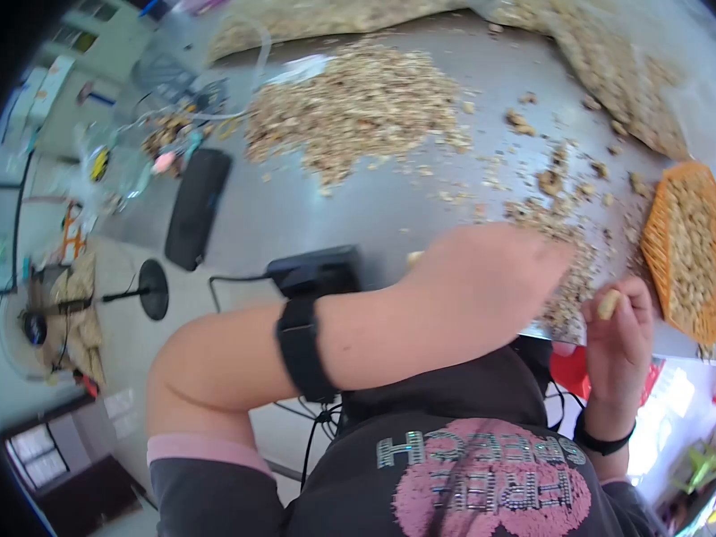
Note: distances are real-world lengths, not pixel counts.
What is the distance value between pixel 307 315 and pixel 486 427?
0.181 metres

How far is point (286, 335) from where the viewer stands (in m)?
0.151

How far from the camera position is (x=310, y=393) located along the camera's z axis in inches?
5.95

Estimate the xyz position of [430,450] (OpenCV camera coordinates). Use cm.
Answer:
(5.1, 13.5, 16.7)

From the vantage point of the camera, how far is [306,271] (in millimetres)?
185

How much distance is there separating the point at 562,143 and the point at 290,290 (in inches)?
12.32

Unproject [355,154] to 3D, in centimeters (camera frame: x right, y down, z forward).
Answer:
(-0.5, -11.9, 27.0)

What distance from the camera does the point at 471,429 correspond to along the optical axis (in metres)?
0.189

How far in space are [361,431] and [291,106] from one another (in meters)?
0.345

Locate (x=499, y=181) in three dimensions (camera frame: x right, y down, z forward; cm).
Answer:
(14.0, -9.0, 24.1)

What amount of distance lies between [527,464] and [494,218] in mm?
228

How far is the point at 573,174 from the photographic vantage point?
21.9 centimetres

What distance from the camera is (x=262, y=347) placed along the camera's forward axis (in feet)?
0.495

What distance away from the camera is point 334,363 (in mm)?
147

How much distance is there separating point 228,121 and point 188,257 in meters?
0.196

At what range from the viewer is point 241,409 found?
0.505 ft

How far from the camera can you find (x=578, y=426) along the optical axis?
0.190 m

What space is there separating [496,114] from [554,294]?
203 millimetres
